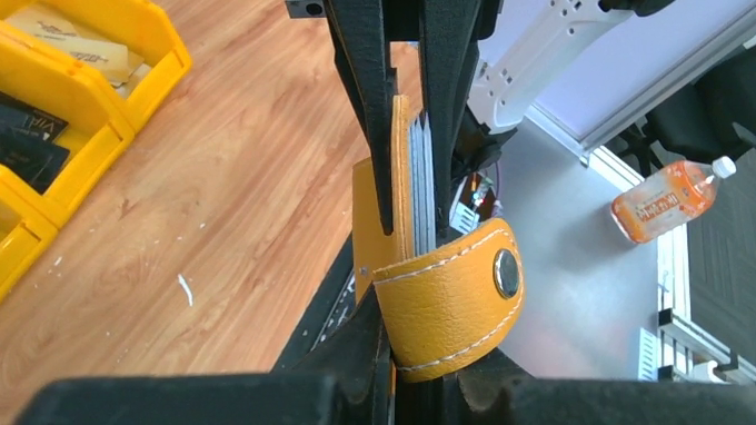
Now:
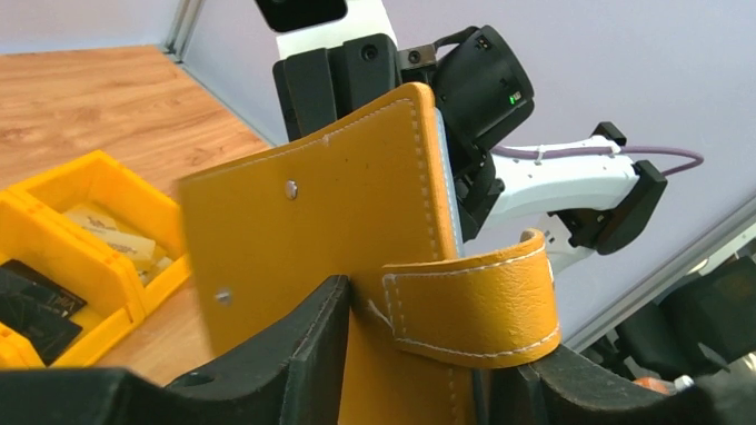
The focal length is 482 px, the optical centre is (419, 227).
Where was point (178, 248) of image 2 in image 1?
[156, 51]
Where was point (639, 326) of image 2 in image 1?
[671, 109]
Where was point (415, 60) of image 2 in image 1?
out of view
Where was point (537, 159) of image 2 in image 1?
out of view
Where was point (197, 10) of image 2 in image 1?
out of view
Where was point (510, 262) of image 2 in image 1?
moved
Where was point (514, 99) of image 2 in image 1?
out of view
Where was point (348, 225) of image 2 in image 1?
moved
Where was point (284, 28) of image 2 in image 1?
out of view
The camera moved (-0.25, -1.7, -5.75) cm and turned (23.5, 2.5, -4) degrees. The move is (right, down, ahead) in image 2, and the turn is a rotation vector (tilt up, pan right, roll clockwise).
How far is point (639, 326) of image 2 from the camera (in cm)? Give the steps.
Same point in image 1: (671, 109)
Lens distortion: small
Without the rotation = (671, 109) rotated by (-23.5, -2.5, 4) degrees = (643, 327)
Shift in x = 643 - 639 = 4 px, too small to triangulate
Estimated depth ≈ 237.2 cm
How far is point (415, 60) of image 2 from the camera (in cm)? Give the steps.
Same point in image 1: out of view, so can't triangulate
Estimated depth ≈ 23.2 cm
